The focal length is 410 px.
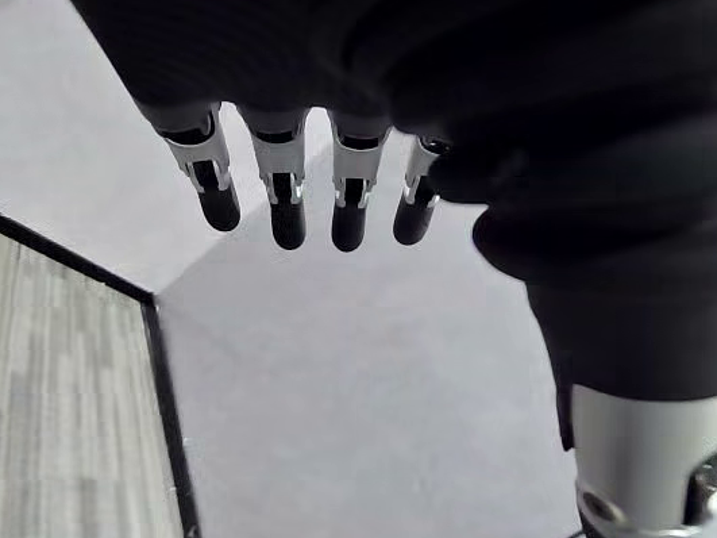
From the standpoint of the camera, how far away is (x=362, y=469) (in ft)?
2.34

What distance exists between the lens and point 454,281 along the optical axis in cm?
82.8

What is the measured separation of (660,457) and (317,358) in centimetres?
83.5

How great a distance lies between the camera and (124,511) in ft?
2.51

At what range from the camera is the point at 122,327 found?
1111mm

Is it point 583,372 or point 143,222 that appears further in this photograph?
point 143,222

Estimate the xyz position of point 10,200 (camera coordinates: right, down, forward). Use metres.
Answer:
(-0.824, -0.159, 0.997)

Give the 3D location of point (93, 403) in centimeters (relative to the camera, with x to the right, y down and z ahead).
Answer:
(-57.0, 29.1, 87.6)

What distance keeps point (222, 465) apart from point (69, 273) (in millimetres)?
653

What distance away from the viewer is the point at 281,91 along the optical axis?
7.4cm

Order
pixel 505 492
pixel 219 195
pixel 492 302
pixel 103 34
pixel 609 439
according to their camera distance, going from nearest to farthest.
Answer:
pixel 103 34
pixel 609 439
pixel 219 195
pixel 505 492
pixel 492 302

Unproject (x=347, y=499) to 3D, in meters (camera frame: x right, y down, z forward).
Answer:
(-0.019, 0.410, 0.699)

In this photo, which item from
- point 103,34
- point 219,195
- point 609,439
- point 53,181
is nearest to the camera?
point 103,34

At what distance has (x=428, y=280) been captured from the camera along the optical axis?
2.824 feet

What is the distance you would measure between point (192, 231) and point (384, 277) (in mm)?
662

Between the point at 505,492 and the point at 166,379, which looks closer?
the point at 505,492

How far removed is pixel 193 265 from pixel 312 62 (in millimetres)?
1368

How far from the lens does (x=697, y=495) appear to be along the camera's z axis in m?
0.10

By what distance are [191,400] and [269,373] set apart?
0.24 m

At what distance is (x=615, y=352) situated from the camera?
0.233ft

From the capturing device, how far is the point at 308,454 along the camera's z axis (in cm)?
78.2

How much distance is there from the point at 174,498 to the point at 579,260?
3.459 ft

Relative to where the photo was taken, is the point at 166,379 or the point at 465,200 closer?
the point at 465,200
